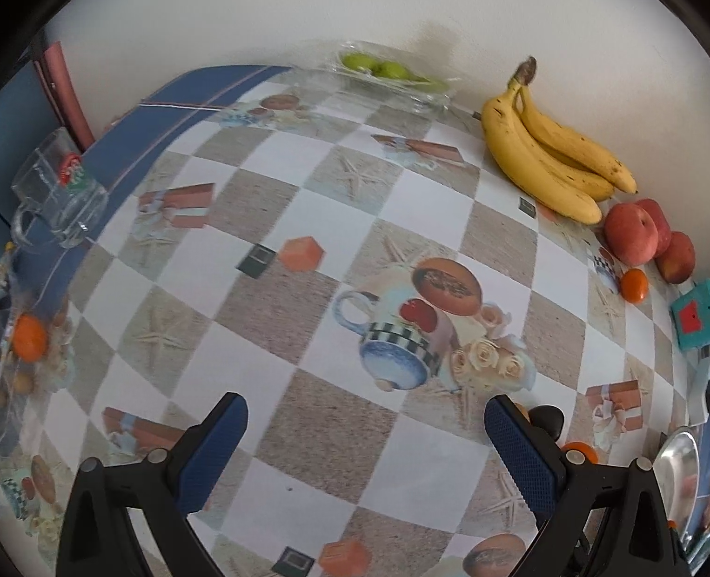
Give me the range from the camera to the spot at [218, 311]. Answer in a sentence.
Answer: The depth of the spot at [218, 311] is 17.3 cm.
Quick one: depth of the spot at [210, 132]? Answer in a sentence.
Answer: The distance between the lens and the spot at [210, 132] is 24.9 cm.
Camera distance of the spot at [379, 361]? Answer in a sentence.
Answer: The spot at [379, 361] sits 16.6 cm from the camera.
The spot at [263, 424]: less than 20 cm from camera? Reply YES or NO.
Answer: YES
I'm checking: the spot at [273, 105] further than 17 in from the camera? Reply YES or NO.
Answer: NO
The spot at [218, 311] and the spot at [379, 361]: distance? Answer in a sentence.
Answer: Taking depth into account, the spot at [218, 311] and the spot at [379, 361] are 10.9 cm apart.
